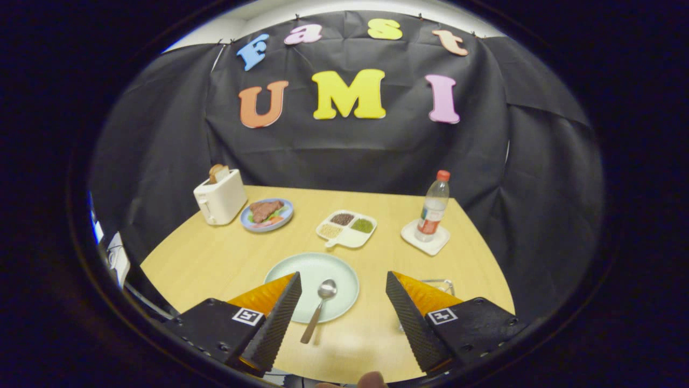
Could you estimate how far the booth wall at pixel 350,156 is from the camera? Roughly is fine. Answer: 83 cm.
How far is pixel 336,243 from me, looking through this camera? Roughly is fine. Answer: 48 cm.
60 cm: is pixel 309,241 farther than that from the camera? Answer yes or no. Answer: No.
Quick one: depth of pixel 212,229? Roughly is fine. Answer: 48 cm.
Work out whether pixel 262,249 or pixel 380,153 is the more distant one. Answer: Pixel 380,153.
